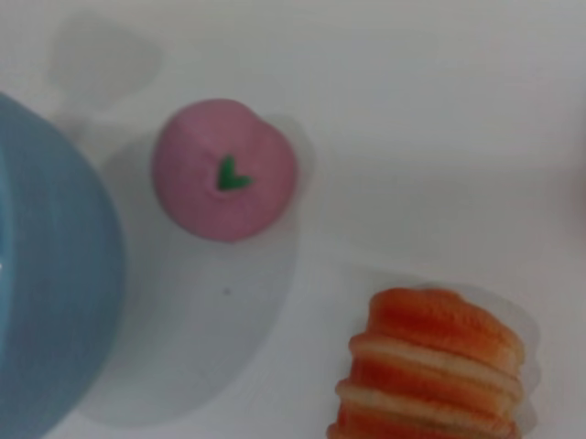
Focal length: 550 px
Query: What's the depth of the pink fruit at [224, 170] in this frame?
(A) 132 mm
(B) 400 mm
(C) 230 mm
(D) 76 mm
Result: (C)
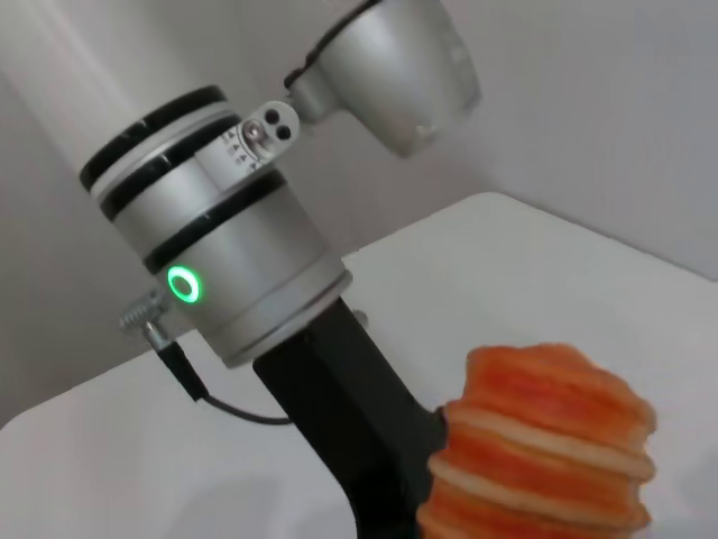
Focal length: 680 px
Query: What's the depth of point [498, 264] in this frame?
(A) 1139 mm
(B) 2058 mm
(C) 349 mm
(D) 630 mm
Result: (D)
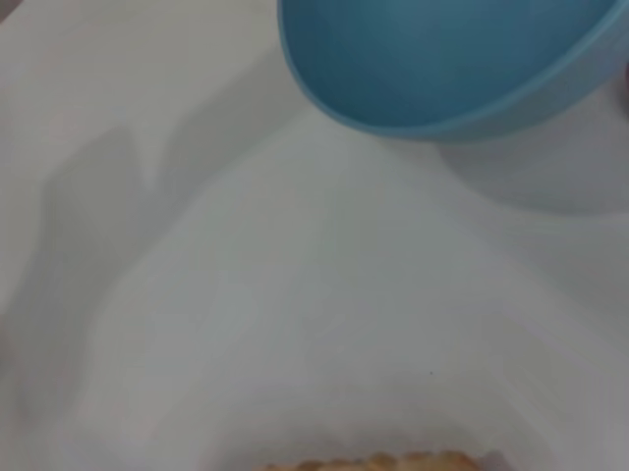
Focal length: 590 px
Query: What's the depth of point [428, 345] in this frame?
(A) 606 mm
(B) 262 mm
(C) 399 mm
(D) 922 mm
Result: (B)
